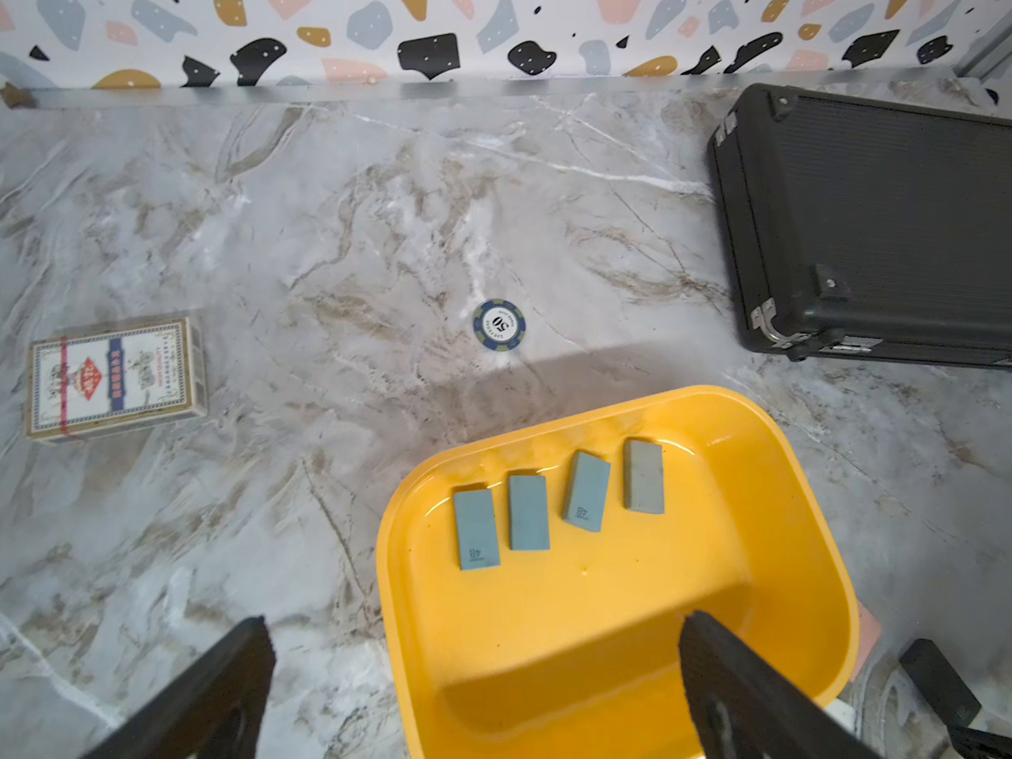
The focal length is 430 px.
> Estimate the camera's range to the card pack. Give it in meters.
0.260
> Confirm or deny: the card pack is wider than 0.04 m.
yes
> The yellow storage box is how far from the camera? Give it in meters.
0.264
